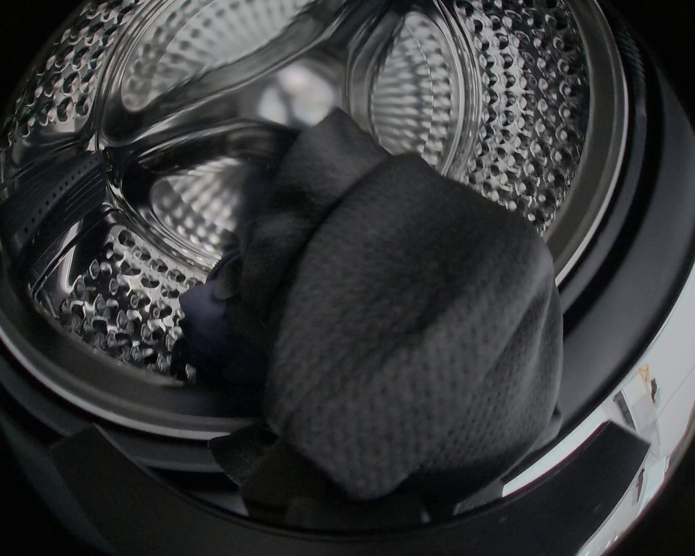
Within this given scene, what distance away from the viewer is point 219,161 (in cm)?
15.6

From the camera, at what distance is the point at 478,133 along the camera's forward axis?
201 millimetres

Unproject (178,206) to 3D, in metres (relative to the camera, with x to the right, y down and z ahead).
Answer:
(-0.212, -0.090, 0.178)

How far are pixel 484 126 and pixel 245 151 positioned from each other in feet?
1.054

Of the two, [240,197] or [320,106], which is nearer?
[320,106]

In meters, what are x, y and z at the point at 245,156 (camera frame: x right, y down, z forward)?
(-0.106, -0.126, 0.159)

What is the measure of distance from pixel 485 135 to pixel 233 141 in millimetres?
329

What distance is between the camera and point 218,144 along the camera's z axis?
14.1cm

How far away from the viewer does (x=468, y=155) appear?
23.1cm

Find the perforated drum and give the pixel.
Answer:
(506, 109)

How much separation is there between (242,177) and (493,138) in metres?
0.339

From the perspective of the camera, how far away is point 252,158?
6.42 inches

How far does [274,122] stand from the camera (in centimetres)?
13.7

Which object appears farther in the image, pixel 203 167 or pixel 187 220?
pixel 187 220

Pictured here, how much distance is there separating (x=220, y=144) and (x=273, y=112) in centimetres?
6.3

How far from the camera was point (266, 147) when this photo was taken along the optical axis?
0.156 m

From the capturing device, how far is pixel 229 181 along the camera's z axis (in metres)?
0.179
